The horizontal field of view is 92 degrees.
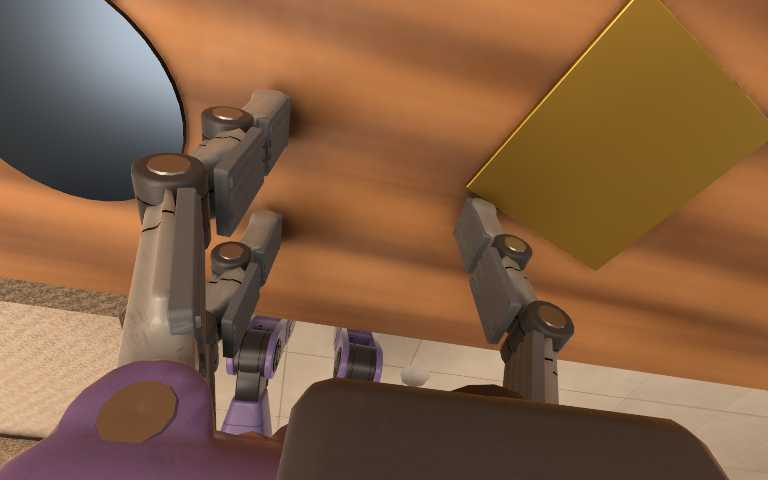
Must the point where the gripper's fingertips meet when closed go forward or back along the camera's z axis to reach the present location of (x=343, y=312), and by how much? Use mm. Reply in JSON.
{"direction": "forward", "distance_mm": 63}

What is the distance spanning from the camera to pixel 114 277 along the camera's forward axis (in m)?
0.201

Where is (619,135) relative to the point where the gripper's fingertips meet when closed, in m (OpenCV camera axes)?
(0.100, -0.034, -0.003)

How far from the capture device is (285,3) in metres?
0.127

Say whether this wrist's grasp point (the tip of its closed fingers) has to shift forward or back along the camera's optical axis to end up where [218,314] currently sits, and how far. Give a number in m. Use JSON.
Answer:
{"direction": "back", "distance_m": 0.029}

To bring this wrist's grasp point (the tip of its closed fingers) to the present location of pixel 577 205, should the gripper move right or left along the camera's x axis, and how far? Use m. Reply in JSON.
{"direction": "right", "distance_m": 0.093}

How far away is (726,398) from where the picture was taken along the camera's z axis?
1658 mm

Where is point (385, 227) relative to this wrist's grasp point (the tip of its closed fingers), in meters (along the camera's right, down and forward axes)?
(0.005, 0.003, 0.028)

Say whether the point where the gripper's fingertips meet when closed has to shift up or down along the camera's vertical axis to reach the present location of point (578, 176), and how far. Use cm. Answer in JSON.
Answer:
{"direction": "up", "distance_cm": 1.9}

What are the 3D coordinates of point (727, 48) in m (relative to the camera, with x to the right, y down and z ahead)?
(0.125, -0.069, 0.135)

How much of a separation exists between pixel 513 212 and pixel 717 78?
0.087 metres

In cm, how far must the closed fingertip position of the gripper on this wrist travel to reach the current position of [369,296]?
6.9

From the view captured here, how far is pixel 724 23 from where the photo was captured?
130 millimetres

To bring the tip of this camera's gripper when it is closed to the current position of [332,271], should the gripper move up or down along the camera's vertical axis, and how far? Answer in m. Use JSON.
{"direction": "down", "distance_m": 0.026}

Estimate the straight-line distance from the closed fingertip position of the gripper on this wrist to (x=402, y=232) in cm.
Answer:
3.3

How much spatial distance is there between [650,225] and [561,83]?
0.289 feet

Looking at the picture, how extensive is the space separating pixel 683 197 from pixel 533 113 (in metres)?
0.085

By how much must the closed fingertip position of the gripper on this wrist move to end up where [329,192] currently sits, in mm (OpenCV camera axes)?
(-21, -13, 16)

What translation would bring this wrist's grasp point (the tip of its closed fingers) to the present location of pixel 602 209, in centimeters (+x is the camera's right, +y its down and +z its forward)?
(10.5, -0.5, 1.8)

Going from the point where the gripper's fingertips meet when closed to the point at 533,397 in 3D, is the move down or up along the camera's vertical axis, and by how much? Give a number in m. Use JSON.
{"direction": "down", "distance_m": 0.046}
